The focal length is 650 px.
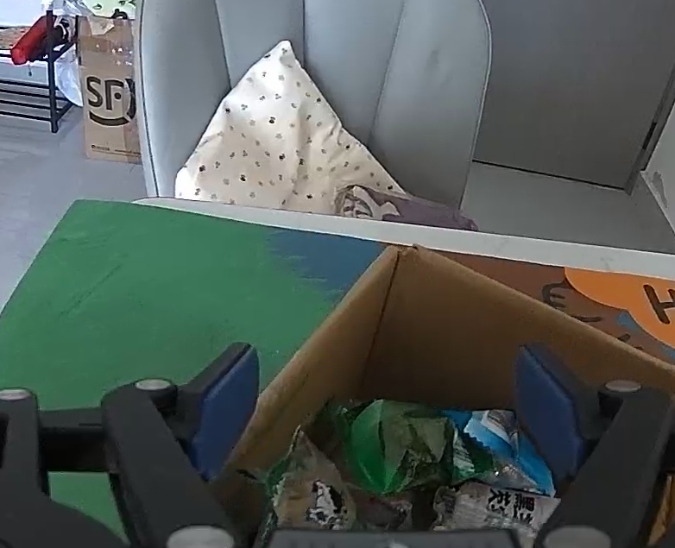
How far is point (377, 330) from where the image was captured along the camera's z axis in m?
0.275

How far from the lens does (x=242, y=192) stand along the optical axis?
26.64 inches

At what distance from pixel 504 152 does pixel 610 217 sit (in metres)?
0.389

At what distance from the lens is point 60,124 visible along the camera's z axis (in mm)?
1760

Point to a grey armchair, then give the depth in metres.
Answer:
(312, 30), 0.745 metres

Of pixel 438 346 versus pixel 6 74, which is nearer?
pixel 438 346

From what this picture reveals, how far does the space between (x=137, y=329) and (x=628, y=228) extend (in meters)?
1.769

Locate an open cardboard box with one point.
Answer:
(442, 315)

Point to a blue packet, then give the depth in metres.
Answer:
[496, 440], 0.230 metres

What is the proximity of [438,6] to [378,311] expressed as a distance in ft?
1.994

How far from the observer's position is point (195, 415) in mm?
101

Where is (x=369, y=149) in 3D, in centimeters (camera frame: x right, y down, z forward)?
(4.1, -16.3, 83.5)

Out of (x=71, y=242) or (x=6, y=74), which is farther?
(x=6, y=74)

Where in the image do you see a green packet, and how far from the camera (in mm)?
(399,440), 222 mm

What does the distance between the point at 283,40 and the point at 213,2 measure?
10.8 cm

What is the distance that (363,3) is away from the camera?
74.5 centimetres

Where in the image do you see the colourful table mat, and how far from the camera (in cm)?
(139, 280), 35.6 cm

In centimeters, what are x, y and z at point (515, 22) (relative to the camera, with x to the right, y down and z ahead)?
(49.5, -69.9, 165.4)

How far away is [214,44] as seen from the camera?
656 mm

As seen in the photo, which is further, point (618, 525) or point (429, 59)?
point (429, 59)

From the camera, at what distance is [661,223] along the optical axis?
1721 millimetres

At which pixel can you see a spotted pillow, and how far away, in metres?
(278, 144), 0.706 metres

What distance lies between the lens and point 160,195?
25.28 inches
